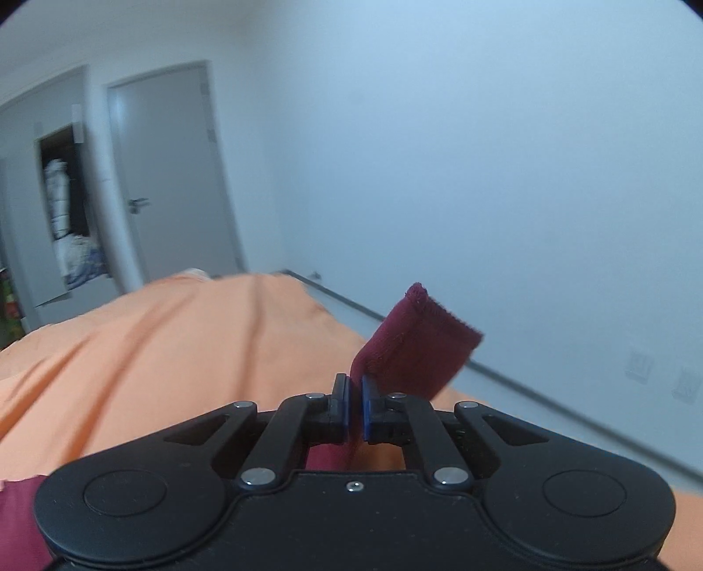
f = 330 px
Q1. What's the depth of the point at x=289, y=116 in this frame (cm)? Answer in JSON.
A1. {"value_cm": 187.0}

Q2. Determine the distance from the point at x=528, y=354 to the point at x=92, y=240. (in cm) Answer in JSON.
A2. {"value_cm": 284.9}

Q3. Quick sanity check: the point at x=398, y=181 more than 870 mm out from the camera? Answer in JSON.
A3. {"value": true}

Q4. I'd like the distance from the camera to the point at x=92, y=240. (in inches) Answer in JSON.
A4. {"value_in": 73.3}

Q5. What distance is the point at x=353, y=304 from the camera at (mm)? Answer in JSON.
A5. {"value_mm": 2044}

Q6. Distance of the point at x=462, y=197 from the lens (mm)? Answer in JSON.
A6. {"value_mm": 1090}

